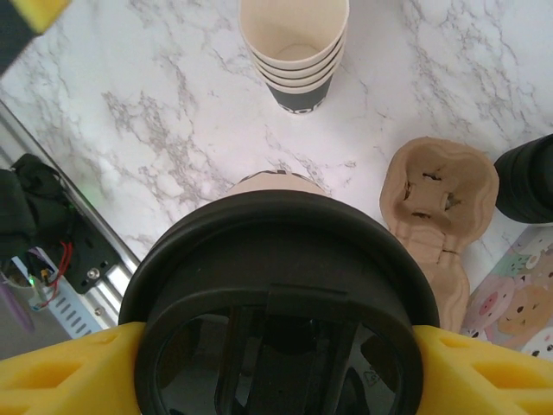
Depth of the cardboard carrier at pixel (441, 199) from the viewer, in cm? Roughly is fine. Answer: 38 cm
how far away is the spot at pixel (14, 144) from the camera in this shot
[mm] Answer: 468 mm
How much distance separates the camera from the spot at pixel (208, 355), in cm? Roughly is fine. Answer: 8 cm
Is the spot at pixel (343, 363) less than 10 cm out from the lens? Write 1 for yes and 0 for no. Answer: 1
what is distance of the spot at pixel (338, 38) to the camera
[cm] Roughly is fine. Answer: 26 cm
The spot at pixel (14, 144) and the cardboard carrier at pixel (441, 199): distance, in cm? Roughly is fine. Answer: 56 cm
